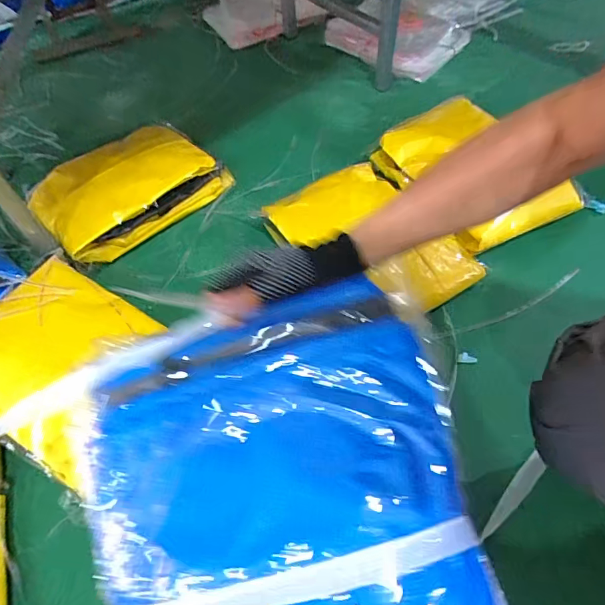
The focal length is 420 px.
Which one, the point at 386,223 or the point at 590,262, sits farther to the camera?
the point at 590,262

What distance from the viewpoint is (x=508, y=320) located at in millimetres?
676

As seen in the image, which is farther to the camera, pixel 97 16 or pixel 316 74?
pixel 97 16

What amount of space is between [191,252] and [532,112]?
0.62m

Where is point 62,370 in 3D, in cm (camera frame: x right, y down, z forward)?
(-34.1, 9.7, 60.3)

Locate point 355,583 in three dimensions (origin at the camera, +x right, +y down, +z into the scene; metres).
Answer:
(0.029, 0.154, 0.233)

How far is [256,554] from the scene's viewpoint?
0.812ft

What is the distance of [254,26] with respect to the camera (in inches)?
49.78

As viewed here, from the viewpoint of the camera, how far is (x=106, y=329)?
2.075 ft

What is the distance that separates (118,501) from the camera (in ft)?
0.94

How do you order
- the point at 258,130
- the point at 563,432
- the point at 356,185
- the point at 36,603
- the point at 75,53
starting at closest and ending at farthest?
the point at 563,432, the point at 36,603, the point at 356,185, the point at 258,130, the point at 75,53

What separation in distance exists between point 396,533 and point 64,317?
57.1 centimetres

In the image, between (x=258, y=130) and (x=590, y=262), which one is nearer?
(x=590, y=262)

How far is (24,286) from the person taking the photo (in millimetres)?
637

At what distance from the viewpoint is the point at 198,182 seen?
83.0 cm

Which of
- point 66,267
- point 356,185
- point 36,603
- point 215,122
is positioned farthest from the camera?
point 215,122

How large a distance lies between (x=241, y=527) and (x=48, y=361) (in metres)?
0.47

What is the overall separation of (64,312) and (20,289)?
0.250ft

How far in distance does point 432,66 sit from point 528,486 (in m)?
1.02

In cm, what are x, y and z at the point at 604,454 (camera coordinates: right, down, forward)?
(17.9, 9.0, 25.1)

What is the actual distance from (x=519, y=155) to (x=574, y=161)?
0.146 feet

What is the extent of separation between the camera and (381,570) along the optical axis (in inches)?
9.18

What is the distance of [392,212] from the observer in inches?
13.95
